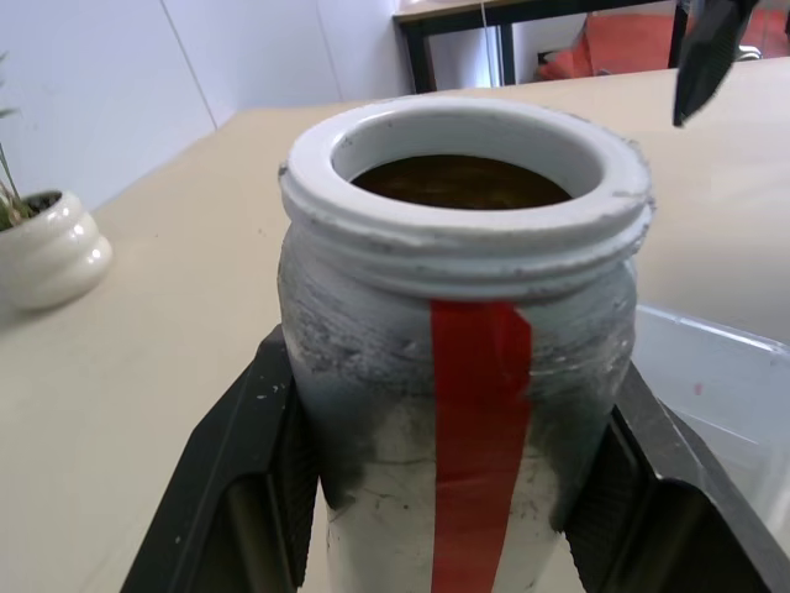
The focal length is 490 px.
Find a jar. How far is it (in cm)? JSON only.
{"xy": [463, 372], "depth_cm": 5.3}
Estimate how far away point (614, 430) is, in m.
0.063
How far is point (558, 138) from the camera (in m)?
0.063
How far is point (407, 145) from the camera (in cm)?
6.8
